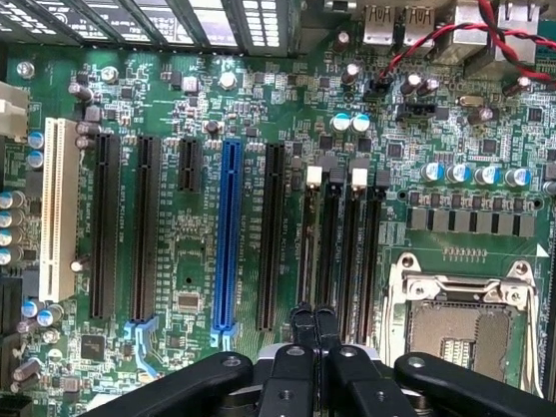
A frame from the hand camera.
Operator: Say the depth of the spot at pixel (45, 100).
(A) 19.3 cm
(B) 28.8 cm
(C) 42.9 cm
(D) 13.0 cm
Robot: A
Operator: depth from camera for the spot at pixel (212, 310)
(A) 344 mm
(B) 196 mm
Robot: B
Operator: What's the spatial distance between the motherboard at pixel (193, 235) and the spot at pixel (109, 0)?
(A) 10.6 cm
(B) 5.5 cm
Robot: A
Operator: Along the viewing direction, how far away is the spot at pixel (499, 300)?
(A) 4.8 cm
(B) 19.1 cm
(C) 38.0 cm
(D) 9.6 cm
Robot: B
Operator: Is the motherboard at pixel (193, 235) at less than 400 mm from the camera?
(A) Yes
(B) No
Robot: A
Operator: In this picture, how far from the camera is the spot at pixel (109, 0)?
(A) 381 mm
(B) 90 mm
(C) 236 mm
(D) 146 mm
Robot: D
